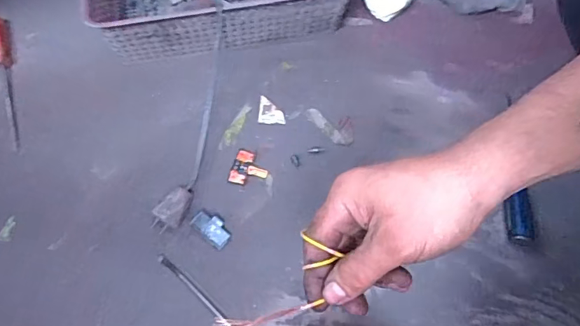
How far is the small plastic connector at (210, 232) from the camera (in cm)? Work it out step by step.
Opposite edges: (196, 212), (228, 244)
Actual size ≈ 5.1 cm
Size in pixels = sqrt((228 - 196)^2 + (244 - 212)^2) = 45 px
Focal length ≈ 460 px
Distance = focal length * actual size / size in pixels = 460 * 5.1 / 45 = 52.1 cm
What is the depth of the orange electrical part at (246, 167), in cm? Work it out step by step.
Opposite edges: (227, 176), (270, 176)
Actual size ≈ 5.2 cm
Size in pixels = 270 - 227 = 43 px
Distance = focal length * actual size / size in pixels = 460 * 5.2 / 43 = 55.6 cm
